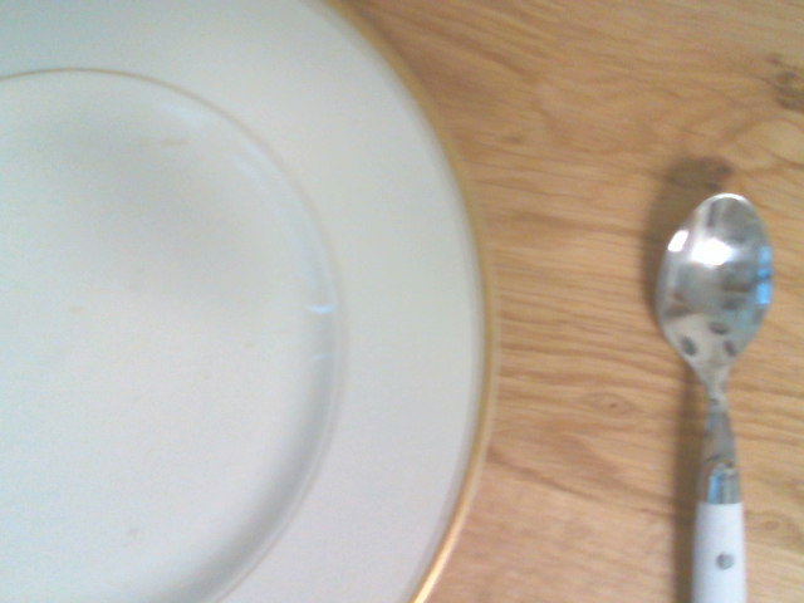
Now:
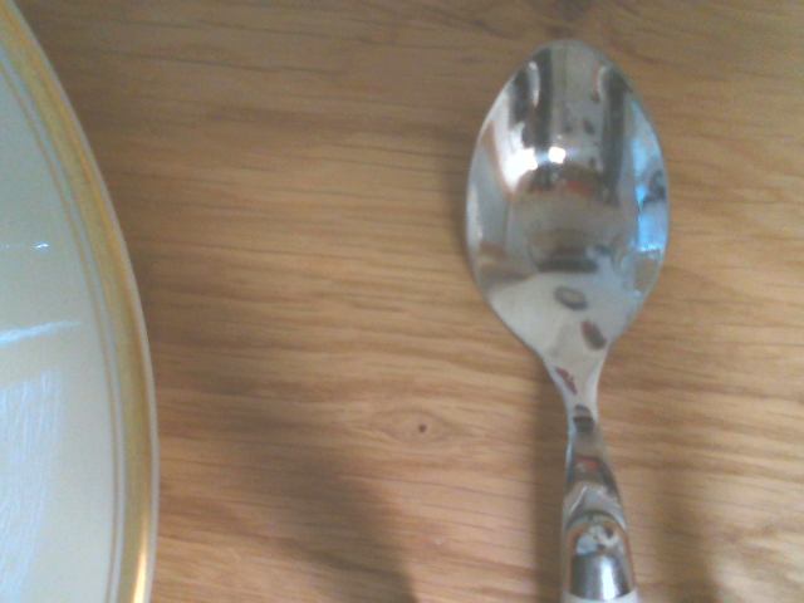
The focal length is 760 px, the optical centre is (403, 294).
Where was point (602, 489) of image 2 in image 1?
[724, 446]
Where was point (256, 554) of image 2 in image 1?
[509, 474]
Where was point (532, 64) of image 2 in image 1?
[707, 205]
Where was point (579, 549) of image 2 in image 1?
[711, 476]
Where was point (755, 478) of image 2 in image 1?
out of view
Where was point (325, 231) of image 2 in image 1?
[569, 285]
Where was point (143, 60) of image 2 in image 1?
[479, 181]
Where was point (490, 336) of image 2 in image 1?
[659, 354]
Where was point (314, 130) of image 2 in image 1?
[569, 227]
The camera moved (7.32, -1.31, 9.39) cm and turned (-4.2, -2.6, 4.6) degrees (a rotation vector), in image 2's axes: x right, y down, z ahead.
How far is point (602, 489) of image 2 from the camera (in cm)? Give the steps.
Same point in image 1: (724, 446)
Lens distortion: small
With the camera's turn undone = (724, 446) rotated by (4.2, 2.6, -4.6) degrees = (771, 364)
Disparity in x = 771 - 602 = 169 px
Pixels from centre = 771 - 403 = 368 px
Depth = (focal length · move right - pixels from centre · move ahead) / disparity = (760 · 7.32 - 368 · 9.39) / 169 = (5563.2 - 3455.52) / 169 = 2107.68 / 169 = 12.5 cm
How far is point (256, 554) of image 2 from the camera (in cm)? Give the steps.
Same point in image 1: (509, 474)
Lens distortion: small
With the camera's turn undone = (509, 474) rotated by (4.2, 2.6, -4.6) degrees = (554, 407)
Disparity in x = 554 - 256 = 298 px
Pixels from centre = 554 - 403 = 151 px
Depth = (focal length · move right - pixels from centre · move ahead) / disparity = (760 · 7.32 - 151 · 9.39) / 298 = (5563.2 - 1417.89) / 298 = 4145.31 / 298 = 13.9 cm
